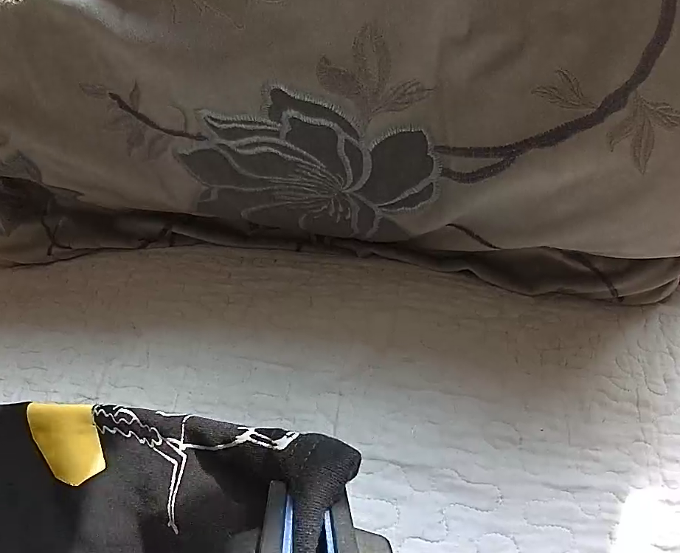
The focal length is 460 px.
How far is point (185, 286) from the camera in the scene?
313 millimetres

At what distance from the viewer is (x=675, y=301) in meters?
0.301

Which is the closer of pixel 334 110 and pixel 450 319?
pixel 334 110

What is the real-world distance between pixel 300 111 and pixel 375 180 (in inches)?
2.33

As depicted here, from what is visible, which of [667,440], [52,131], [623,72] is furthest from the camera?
[52,131]

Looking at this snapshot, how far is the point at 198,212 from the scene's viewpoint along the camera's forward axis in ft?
1.042

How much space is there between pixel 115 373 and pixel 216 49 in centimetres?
20.3

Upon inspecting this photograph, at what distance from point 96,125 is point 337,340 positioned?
20.7 cm

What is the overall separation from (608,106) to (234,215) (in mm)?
245

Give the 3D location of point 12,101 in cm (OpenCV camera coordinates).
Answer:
(-21.2, -13.4, 23.3)

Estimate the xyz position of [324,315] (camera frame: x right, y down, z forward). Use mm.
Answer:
(-10, 25, 288)

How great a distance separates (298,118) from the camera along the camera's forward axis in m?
0.233

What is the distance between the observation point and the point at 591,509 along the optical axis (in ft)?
0.632

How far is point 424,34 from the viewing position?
19.8 centimetres

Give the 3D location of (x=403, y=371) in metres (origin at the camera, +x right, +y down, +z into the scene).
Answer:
(0.037, 0.054, 0.257)

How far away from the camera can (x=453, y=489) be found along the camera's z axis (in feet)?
0.678

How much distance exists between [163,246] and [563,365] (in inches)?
12.07

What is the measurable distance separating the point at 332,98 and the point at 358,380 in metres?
0.155

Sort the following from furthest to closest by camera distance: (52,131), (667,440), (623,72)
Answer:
(52,131)
(667,440)
(623,72)

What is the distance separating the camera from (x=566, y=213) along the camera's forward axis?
0.241 meters

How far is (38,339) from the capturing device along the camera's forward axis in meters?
0.285

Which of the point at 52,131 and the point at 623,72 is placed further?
the point at 52,131

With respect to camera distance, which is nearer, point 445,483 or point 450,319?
point 445,483
